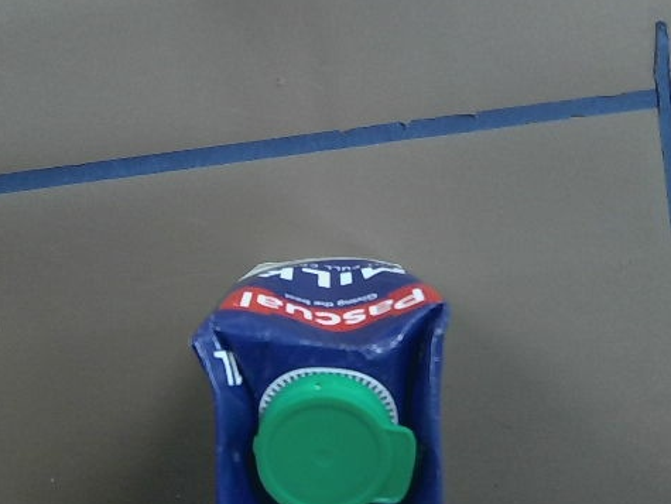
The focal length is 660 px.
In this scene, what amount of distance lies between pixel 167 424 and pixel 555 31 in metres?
0.283

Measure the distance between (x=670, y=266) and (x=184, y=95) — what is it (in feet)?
0.867

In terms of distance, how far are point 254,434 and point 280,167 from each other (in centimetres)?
20.1

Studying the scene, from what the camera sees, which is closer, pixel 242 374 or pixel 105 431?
pixel 242 374

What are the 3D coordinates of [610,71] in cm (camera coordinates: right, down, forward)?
(14.1, -9.2, 33.3)

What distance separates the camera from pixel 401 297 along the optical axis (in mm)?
173

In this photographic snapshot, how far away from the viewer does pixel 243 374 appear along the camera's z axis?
0.503 ft

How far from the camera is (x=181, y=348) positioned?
33.9 centimetres

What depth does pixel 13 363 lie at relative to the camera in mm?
338

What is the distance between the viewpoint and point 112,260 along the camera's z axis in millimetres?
335

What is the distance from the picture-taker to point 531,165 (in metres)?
0.336

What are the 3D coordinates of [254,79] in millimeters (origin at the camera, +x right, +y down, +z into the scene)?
(-41, -87, 331)

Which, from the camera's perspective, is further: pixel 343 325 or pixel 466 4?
pixel 466 4

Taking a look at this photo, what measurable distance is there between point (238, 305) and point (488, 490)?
0.779 ft

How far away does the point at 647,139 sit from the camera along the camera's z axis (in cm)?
33.6

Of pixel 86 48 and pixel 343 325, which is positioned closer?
pixel 343 325

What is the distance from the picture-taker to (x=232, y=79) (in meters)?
0.331

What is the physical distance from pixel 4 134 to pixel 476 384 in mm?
273

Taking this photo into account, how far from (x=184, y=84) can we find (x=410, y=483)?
0.799 ft

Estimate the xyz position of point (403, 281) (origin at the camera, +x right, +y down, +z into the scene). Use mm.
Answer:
(19, 8, 187)

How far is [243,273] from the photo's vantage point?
33.7 centimetres
